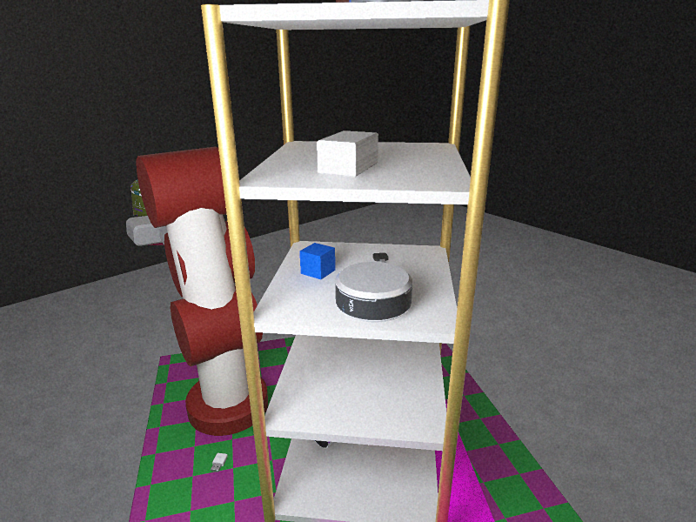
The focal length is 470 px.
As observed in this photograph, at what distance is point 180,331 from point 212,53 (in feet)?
1.502

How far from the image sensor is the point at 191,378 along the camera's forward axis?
2.920 ft

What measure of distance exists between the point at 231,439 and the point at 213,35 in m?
0.606

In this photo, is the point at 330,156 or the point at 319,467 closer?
the point at 330,156

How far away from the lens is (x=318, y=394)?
2.002ft

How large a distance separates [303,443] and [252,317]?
32.9 centimetres

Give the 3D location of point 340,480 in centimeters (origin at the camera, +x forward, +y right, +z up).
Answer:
(66.4, -1.1, -31.2)

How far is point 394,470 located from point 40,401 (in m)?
2.035

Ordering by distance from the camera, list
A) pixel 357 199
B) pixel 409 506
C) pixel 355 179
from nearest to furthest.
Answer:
pixel 357 199
pixel 355 179
pixel 409 506

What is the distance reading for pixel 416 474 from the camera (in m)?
0.672

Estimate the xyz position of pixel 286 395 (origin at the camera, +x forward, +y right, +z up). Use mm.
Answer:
(609, -80, -175)

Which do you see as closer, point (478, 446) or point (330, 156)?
point (330, 156)

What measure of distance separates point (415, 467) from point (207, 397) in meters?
0.348

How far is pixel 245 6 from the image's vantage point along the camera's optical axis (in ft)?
1.209

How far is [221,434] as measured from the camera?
2.469 feet

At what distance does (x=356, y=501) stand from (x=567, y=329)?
7.486 ft

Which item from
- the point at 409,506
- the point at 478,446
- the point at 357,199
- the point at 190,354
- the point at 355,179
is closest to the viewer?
the point at 357,199

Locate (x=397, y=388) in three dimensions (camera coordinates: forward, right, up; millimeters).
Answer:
(620, 65, -169)

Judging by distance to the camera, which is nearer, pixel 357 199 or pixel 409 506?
pixel 357 199

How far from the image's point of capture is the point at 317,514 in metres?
0.616

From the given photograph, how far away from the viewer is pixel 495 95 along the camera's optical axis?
369 mm

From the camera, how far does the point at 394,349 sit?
70.0cm

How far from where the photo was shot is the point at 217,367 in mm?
732
